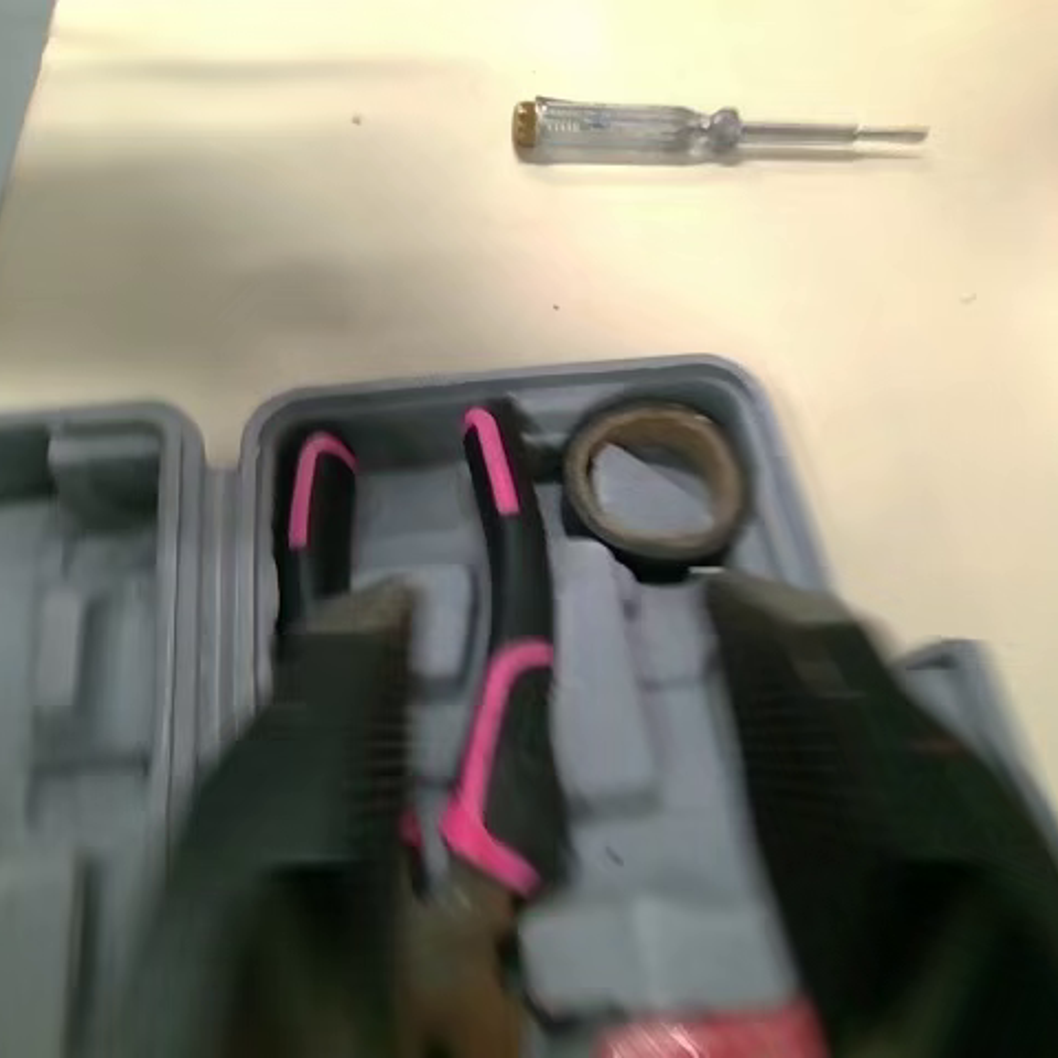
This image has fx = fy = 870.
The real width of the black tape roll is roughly 4.2 cm.
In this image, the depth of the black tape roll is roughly 20.2 cm.
